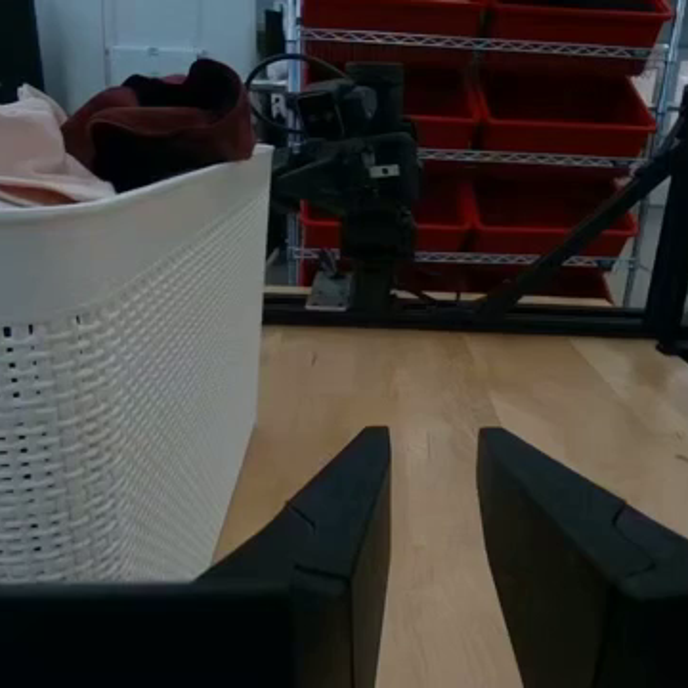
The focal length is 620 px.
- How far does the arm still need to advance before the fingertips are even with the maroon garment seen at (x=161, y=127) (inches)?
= 7.2
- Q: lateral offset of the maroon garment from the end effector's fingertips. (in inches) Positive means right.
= -4.2
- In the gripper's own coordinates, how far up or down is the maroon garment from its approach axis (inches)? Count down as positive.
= -2.2
